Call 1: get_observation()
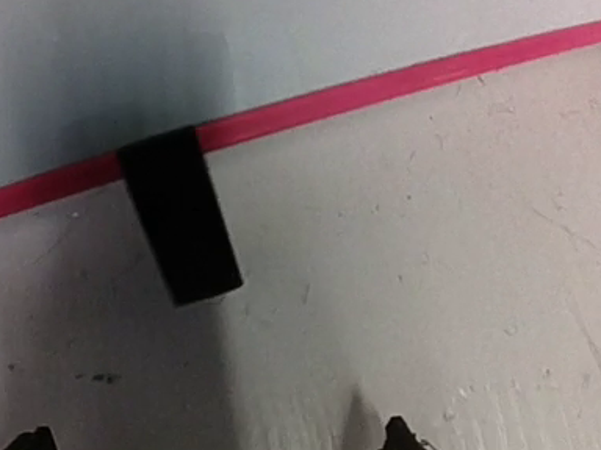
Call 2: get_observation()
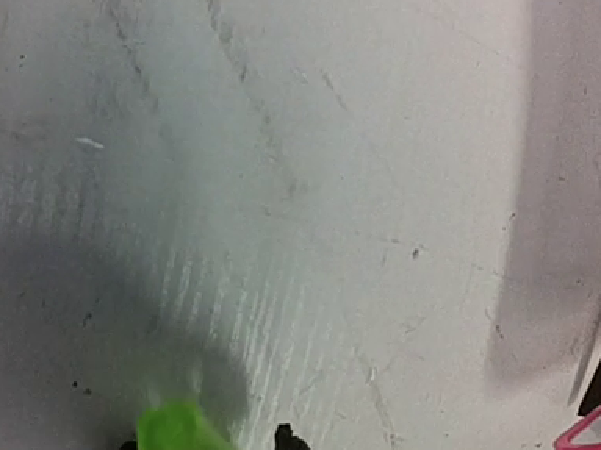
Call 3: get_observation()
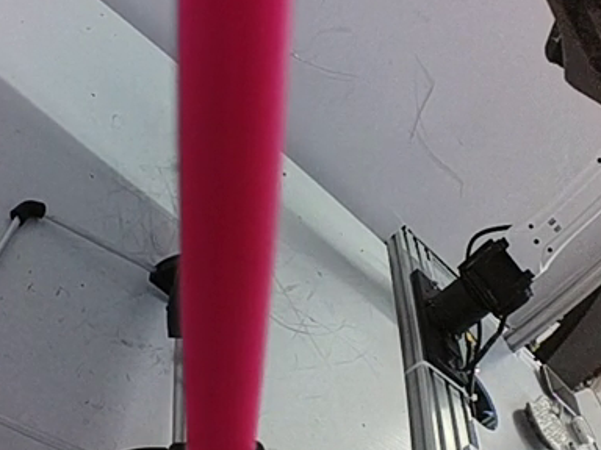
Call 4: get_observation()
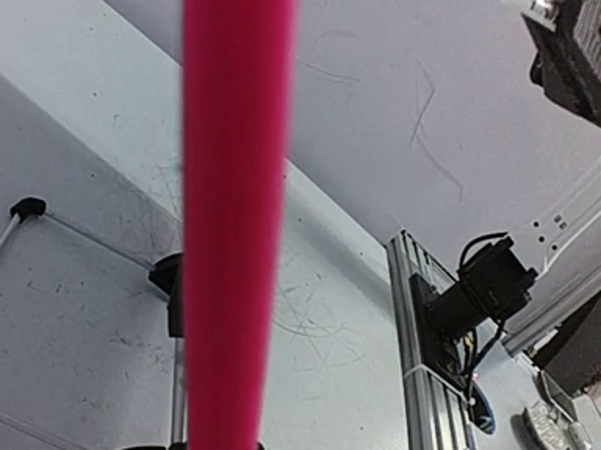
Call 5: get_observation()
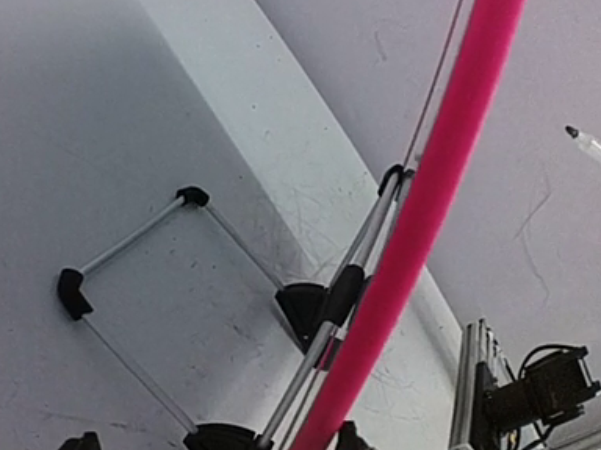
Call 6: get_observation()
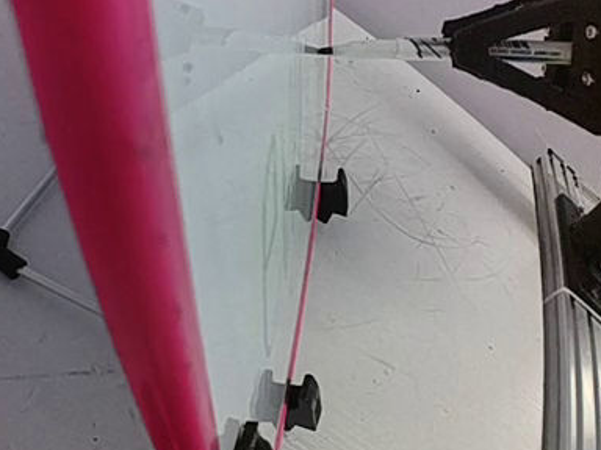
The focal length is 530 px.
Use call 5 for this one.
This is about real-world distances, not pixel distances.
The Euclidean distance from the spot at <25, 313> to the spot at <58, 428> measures 2.1 in.
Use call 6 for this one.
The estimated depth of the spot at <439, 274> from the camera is 16.1 in.
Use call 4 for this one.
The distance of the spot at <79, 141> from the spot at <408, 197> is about 20.5 in.
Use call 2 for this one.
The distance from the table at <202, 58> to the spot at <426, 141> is 2.4 in.
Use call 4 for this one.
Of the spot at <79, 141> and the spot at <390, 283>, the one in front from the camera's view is the spot at <79, 141>.
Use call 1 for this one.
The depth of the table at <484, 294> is 4.8 in.
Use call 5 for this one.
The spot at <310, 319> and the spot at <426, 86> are 18.3 in apart.
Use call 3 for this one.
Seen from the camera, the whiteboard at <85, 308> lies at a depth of 11.7 in.
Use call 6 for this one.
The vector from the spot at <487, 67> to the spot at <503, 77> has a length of 0.3 in.
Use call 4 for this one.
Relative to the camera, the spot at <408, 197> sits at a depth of 31.3 in.
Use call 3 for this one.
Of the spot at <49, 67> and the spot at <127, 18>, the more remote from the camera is the spot at <127, 18>.
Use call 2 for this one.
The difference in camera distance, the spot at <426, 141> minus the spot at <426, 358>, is -0.9 in.
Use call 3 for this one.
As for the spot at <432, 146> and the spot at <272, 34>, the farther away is the spot at <432, 146>.
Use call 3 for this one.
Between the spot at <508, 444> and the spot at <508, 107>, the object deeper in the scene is the spot at <508, 107>.
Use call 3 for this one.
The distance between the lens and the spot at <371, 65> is 28.0 in.
